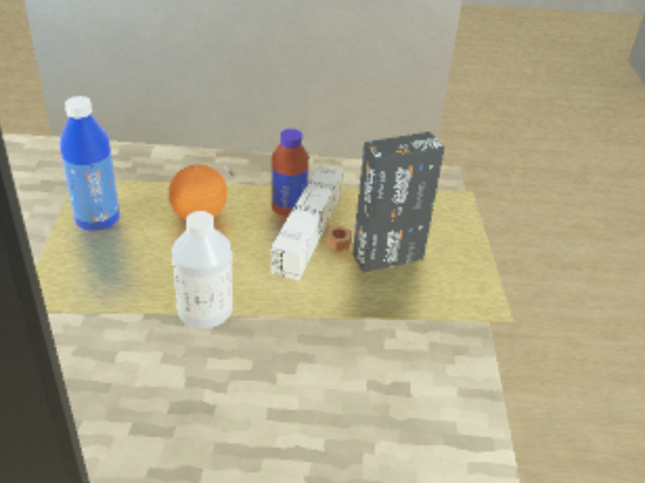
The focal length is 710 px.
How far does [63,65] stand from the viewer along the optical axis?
54.81 inches

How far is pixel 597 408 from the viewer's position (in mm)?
1953

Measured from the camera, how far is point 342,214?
1026 millimetres

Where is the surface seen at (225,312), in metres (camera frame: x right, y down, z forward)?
(-0.116, 0.082, 0.853)

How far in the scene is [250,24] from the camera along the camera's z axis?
131.4 centimetres

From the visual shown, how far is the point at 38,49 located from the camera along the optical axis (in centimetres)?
137.0

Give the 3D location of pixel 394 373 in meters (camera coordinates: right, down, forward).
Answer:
(0.081, 0.146, 0.819)

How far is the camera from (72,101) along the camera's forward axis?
872mm

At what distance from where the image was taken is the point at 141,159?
110.1 cm

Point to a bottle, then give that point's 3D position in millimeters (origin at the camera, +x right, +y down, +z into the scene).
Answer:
[202, 272], at (-134, 33, 792)

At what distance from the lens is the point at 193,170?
960 millimetres

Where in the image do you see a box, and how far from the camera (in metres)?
(306, 224), 0.932 metres

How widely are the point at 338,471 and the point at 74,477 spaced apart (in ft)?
0.997

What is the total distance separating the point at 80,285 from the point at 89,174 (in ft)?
0.464
